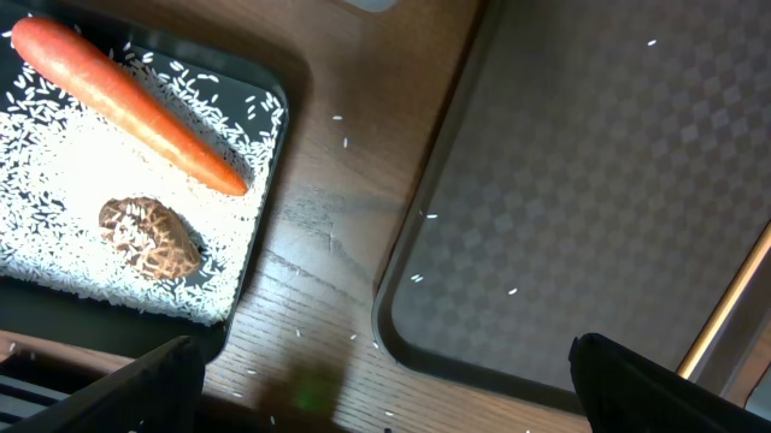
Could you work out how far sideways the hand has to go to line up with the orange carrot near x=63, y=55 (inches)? left by 6.8
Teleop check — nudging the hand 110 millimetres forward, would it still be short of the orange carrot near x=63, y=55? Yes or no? yes
